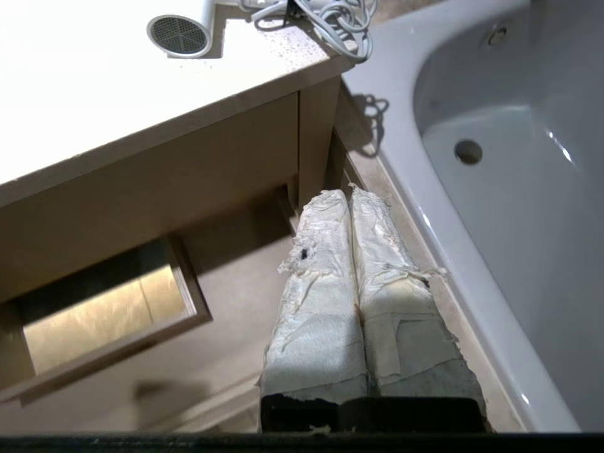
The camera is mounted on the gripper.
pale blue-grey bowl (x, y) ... not in view
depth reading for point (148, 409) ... 86.2 cm
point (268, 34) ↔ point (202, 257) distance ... 60.6 cm
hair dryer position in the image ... (182, 29)
